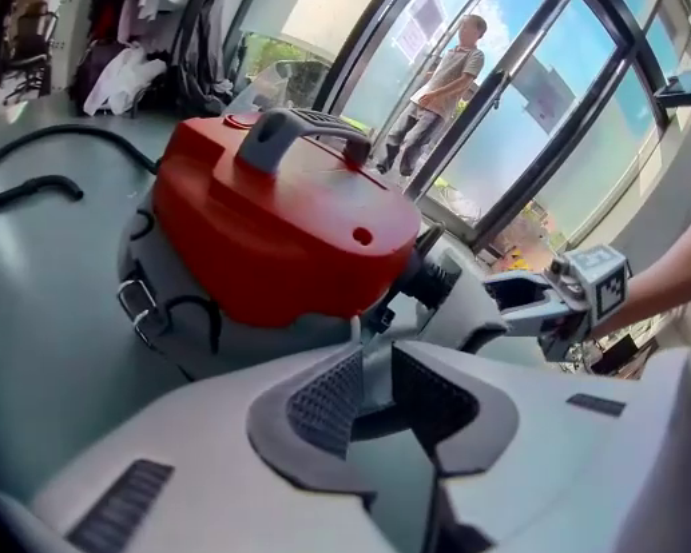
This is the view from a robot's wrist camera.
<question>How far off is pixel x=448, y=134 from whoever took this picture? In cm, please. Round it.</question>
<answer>About 102cm.</answer>
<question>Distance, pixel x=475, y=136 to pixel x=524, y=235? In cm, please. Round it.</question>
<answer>Estimated: 96cm.</answer>
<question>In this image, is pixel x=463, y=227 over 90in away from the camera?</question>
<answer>no</answer>
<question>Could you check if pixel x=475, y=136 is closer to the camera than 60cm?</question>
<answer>no</answer>
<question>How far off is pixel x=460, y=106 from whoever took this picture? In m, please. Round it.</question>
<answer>Depth: 0.89m.</answer>
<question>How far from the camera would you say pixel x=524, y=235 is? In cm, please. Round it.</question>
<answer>129cm, roughly.</answer>
